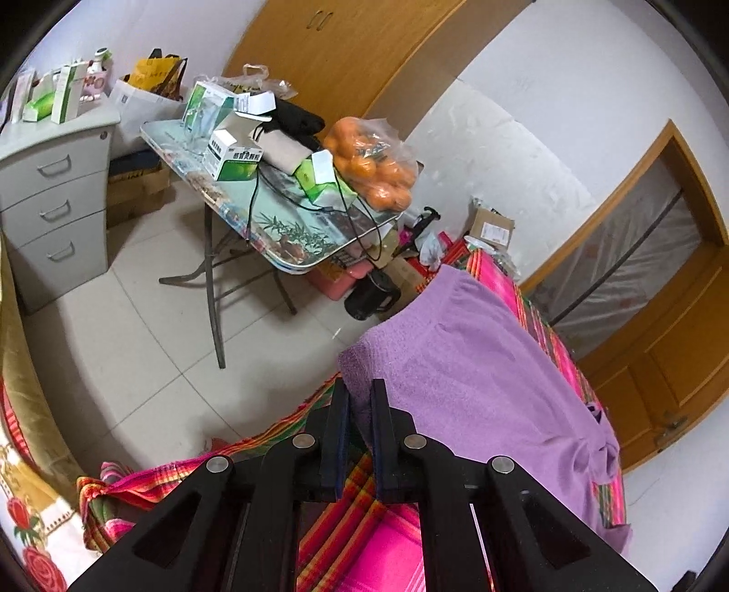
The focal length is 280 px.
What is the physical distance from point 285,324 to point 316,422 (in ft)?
3.341

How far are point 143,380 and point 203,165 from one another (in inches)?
24.78

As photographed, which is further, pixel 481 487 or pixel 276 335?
pixel 276 335

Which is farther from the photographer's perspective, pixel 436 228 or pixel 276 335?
pixel 436 228

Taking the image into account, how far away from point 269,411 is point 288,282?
0.596 m

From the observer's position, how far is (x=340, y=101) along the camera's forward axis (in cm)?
75.9

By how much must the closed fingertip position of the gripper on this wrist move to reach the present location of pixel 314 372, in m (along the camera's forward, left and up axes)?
(0.889, 0.180, -0.187)

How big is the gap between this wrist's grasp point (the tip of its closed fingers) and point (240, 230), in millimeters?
370

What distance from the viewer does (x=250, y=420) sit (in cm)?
77.2

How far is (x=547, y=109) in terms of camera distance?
0.854 meters

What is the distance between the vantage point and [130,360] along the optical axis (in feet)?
2.071

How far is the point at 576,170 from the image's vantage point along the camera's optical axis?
928mm

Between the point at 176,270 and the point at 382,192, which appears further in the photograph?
the point at 176,270

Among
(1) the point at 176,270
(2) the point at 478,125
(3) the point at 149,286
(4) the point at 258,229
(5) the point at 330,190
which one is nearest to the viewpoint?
(4) the point at 258,229

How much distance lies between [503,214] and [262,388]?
1.317 meters

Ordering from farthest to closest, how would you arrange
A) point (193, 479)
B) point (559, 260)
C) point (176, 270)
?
point (559, 260) → point (176, 270) → point (193, 479)

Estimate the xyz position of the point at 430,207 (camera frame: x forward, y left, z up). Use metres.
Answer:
(1.346, -0.349, 0.545)

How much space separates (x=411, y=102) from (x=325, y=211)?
79.6 cm

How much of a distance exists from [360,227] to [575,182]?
1178mm

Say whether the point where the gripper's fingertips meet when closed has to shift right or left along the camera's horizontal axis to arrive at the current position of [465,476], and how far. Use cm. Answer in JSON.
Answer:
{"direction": "right", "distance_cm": 3.1}

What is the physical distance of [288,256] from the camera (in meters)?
0.415

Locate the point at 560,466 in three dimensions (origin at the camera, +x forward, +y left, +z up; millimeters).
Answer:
(213, -214, -165)

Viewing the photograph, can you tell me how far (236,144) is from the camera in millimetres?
396

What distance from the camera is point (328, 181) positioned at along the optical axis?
0.535m

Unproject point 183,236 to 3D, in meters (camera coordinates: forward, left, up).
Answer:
(1.017, 0.785, 0.338)

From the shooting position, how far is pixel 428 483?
0.063 meters

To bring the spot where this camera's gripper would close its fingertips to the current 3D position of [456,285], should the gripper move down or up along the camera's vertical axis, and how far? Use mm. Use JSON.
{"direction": "up", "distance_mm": 69}
